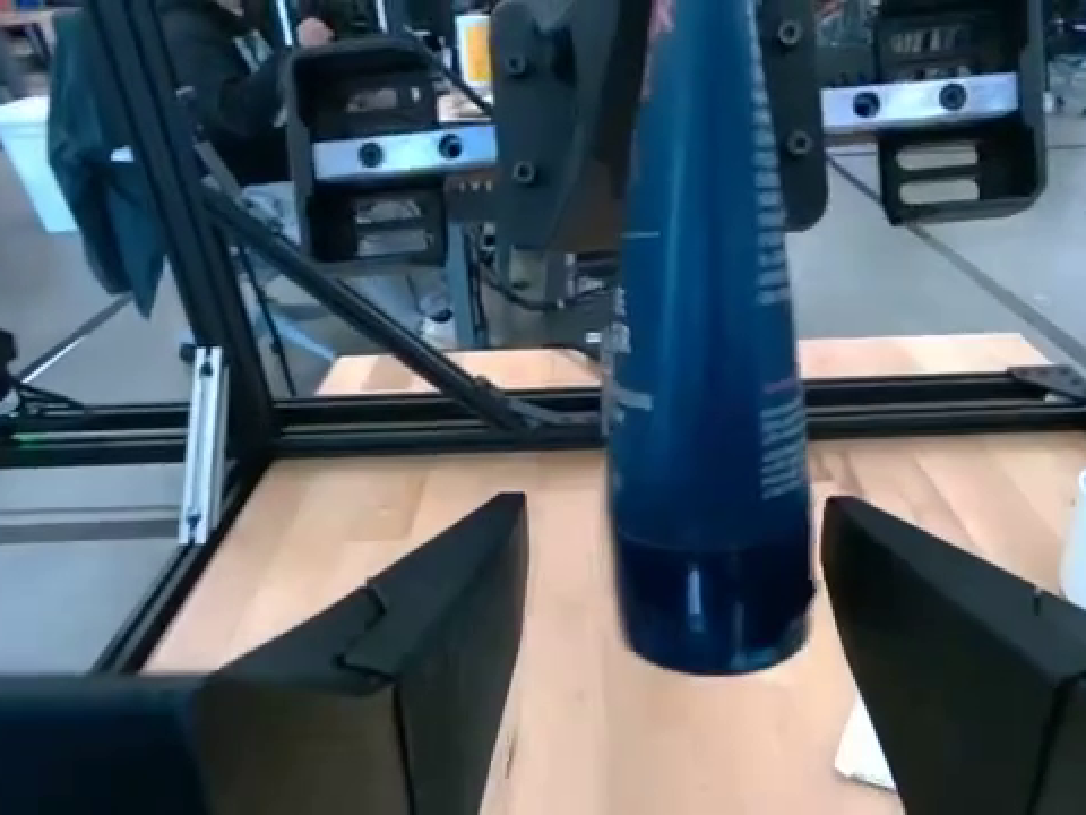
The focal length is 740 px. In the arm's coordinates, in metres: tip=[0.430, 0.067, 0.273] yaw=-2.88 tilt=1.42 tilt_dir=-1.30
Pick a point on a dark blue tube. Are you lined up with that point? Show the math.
Dark blue tube: pixel (704, 388)
Where the gripper would land if it went straight down: (686, 526)
Error right in the picture: about 0.001 m
Error up in the picture: about -0.012 m, after correcting for the viewing angle (in raw pixels, the point is above the landing spot)
Picture right, in the arm's axes = (cos(yaw), sin(yaw)) = (cos(-2.88), sin(-2.88)) = (-0.966, -0.259)
Picture up, in the arm's axes = (-sin(yaw), cos(yaw)) = (0.259, -0.966)
Move = error right * picture right + error up * picture up = 0.001 * (-0.966, -0.259) + (-0.012) * (0.259, -0.966) = (-0.004, 0.011) m
Target = tip + move = (0.430, 0.067) + (-0.004, 0.011) = (0.426, 0.078) m
Length of the move = sqrt((-0.004)^2 + 0.011^2) = 0.012 m
Lined up (within 0.02 m)? 0.012 < 0.02, so yes
